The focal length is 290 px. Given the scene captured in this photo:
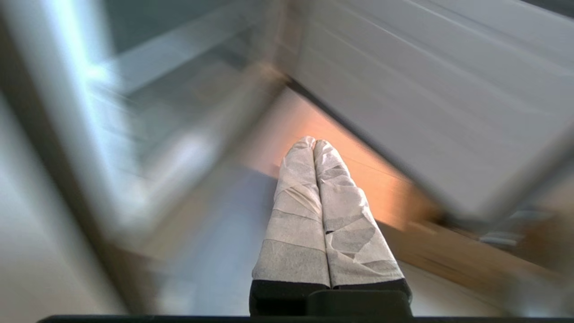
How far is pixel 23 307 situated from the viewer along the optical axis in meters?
0.272

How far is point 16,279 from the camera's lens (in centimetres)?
25.3

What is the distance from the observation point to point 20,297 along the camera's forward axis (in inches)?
10.44
